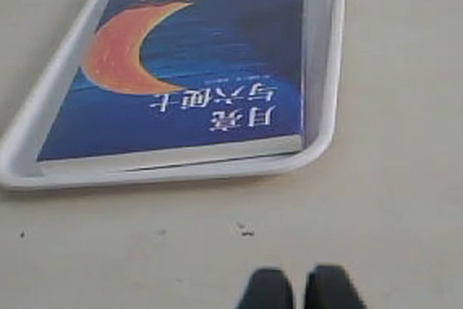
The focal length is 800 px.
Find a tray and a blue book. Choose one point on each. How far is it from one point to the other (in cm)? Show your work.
Tray: at (331, 67), depth ≈ 47.3 cm
Blue book: at (186, 73), depth ≈ 49.2 cm
Offset across the image ≈ 8.8 cm
Depth offset = 49.2 - 47.3 = 1.9 cm
Distance = √(offset across the image² + depth offset²) = √(8.8² + 1.9²) = 9.0 cm
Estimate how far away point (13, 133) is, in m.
0.469
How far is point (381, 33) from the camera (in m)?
0.513
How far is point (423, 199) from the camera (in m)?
0.381
